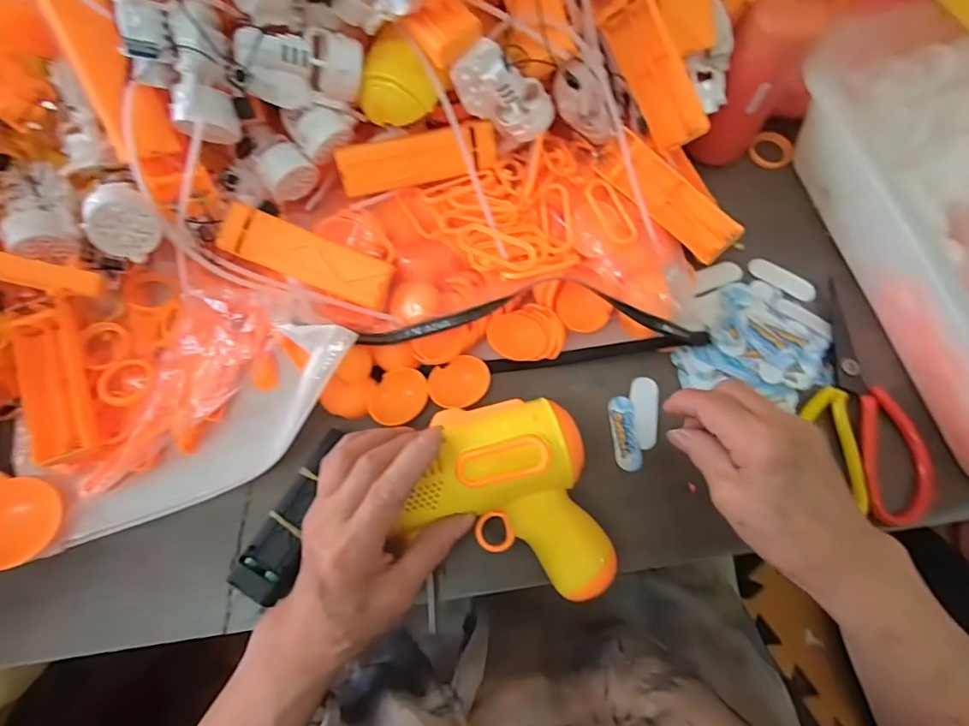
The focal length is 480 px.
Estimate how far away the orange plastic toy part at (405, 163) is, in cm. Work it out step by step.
Edges: (339, 176), (496, 144)
Actual span ≈ 11.5 cm
Span in pixels = √((496 − 339)² + (176 − 144)²) = 160 px
Distance = focal length × actual span / span in pixels = 480 × 11.5 / 160 = 34.5 cm
